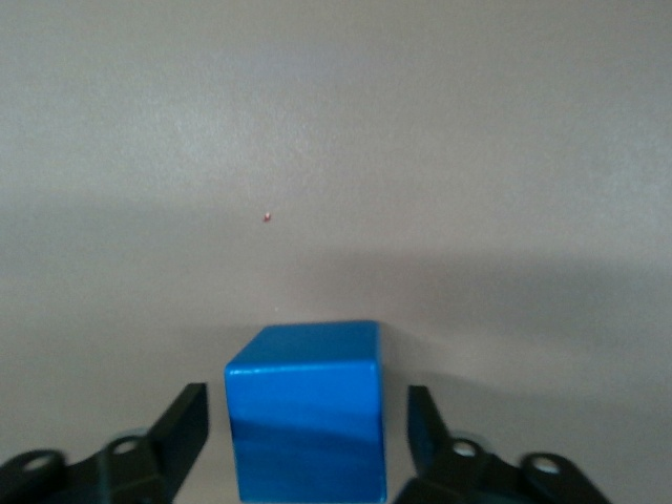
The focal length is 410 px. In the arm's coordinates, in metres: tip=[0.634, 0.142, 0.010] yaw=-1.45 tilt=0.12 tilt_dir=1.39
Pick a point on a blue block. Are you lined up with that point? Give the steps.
Blue block: at (305, 385)
Spot straight below the gripper: (311, 401)
Error right in the picture: about 0.005 m
Error up in the picture: about 0.022 m
Picture right, in the arm's axes = (cos(yaw), sin(yaw)) = (cos(-1.45), sin(-1.45)) = (0.121, -0.993)
Picture up, in the arm's axes = (-sin(yaw), cos(yaw)) = (0.993, 0.121)
Move = error right * picture right + error up * picture up = 0.005 * (0.121, -0.993) + 0.022 * (0.993, 0.121) = (0.022, -0.002) m
Target = tip + move = (0.634, 0.142) + (0.022, -0.002) = (0.656, 0.140) m
Length of the move = sqrt(0.022^2 + (-0.002)^2) = 0.022 m
Lined up (within 0.02 m)? 0.022 >= 0.02, so no
